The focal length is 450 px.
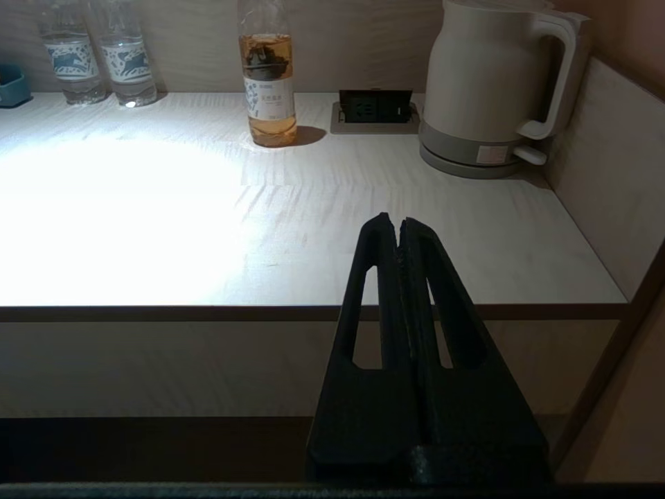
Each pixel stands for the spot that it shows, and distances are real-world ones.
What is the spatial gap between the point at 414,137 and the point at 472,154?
0.432 ft

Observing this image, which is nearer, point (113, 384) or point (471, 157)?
point (113, 384)

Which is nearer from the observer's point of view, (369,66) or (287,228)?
(287,228)

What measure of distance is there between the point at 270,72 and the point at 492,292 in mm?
381

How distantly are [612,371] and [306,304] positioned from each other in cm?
31.7

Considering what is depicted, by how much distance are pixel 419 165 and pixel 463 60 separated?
0.137 meters

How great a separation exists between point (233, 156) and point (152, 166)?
3.91 inches

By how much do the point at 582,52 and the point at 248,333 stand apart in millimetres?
411

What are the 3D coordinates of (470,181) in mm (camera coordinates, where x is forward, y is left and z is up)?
(535, -168, 82)

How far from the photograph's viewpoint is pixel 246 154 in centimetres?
60.8

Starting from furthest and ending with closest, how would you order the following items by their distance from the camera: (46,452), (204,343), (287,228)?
(46,452), (287,228), (204,343)

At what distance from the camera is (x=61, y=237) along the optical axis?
469 mm

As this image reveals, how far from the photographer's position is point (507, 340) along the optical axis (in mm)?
405

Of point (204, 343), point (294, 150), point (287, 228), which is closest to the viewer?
point (204, 343)

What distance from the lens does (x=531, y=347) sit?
1.351 ft

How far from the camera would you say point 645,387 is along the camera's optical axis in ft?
1.276

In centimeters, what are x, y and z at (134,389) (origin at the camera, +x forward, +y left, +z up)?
(45.0, 19.2, -13.6)

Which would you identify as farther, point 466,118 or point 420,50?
point 420,50

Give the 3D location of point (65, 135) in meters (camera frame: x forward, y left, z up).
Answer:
(0.670, 0.381, 0.163)

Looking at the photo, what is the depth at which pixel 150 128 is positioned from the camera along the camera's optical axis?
0.684 metres

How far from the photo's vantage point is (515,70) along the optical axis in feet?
1.522

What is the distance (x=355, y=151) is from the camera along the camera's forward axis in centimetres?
60.8

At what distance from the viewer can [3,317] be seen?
39.6 centimetres
